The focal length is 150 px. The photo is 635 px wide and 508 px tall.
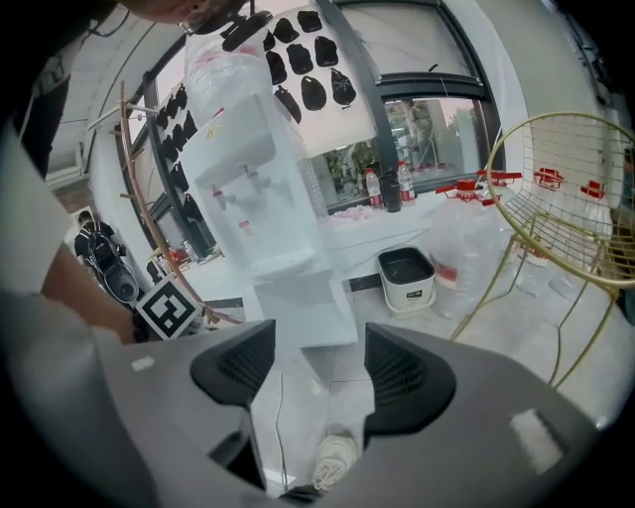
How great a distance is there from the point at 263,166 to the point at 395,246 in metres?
0.64

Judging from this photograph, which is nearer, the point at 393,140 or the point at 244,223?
the point at 244,223

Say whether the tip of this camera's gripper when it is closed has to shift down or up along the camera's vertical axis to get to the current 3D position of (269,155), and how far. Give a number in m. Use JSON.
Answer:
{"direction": "up", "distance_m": 0.261}

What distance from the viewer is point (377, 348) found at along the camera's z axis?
75 millimetres

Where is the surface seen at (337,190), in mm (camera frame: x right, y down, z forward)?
(120, -403, 974)

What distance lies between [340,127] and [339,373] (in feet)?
4.00

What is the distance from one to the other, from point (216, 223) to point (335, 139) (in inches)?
32.21

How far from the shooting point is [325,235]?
1.356ft

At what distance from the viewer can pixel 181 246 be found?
51.14 inches

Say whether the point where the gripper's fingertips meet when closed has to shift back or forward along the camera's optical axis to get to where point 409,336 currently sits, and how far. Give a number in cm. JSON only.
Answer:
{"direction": "back", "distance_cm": 4.4}

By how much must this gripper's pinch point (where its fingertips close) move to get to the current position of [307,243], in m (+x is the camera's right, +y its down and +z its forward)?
(-0.027, -0.071, 0.279)

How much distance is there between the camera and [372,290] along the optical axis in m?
0.79

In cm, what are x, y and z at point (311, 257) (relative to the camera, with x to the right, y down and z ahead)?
(-2.3, 1.7, 37.0)

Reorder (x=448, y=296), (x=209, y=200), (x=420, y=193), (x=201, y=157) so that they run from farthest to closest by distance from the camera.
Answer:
(x=420, y=193), (x=448, y=296), (x=209, y=200), (x=201, y=157)

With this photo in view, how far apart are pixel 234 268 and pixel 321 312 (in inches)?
15.56

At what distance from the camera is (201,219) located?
1.13 meters

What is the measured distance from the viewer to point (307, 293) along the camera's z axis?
567 mm

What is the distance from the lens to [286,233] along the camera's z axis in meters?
0.38

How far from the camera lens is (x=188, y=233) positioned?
3.589 ft

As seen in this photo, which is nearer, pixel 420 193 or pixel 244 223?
pixel 244 223

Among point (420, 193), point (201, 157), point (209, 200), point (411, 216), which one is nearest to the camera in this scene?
point (201, 157)

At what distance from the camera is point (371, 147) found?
795 millimetres

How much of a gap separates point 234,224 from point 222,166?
0.520 feet

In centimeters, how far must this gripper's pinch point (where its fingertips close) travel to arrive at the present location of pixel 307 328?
58.6

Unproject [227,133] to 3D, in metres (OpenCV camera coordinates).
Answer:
(-0.203, -0.257, 0.249)

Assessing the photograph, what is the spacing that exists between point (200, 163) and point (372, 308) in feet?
2.78

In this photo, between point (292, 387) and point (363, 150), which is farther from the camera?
point (363, 150)
